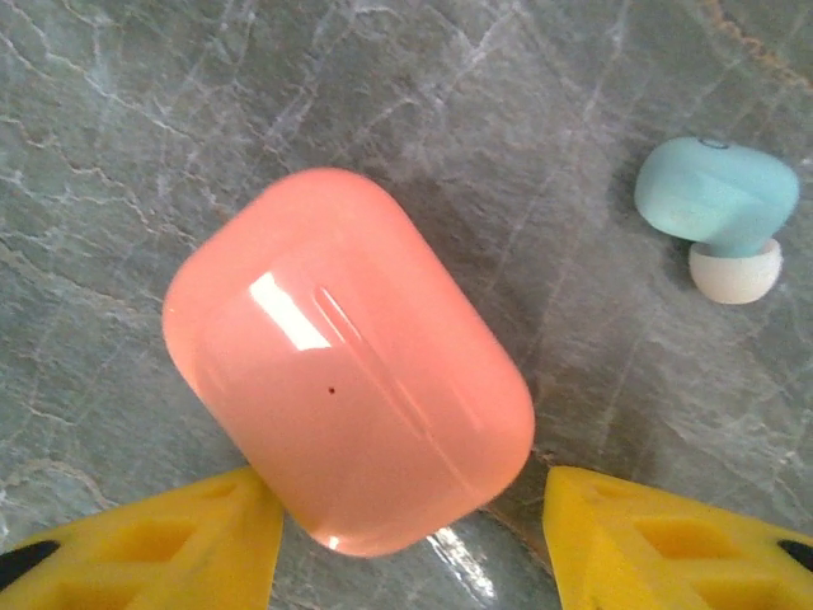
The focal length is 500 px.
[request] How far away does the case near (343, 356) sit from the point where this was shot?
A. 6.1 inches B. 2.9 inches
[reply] B.
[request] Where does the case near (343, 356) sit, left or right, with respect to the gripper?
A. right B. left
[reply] B.
